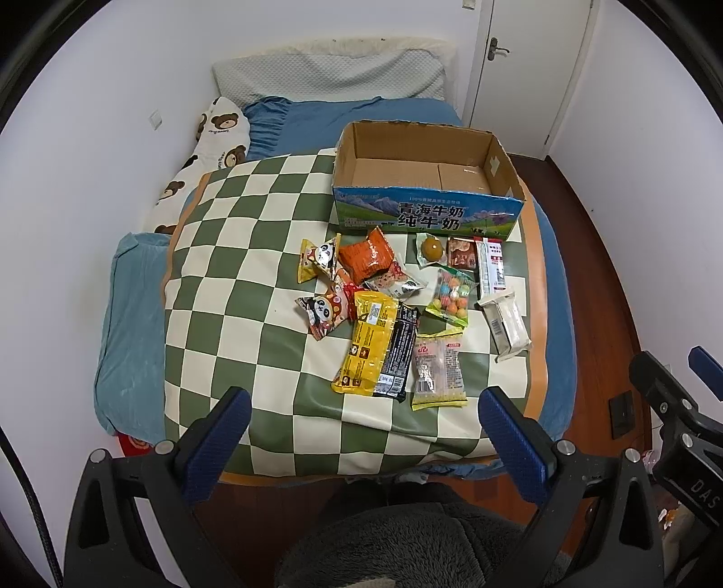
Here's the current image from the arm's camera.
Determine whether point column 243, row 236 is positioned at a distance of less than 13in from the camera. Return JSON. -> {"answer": false}
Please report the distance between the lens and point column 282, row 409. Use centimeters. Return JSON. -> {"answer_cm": 39.8}
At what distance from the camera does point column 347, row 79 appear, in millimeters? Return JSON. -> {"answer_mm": 1254}
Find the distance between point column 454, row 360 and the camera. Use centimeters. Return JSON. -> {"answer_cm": 40.1}
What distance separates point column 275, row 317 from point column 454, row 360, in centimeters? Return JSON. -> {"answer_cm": 29.4}
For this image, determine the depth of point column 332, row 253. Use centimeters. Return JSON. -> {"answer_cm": 45.0}
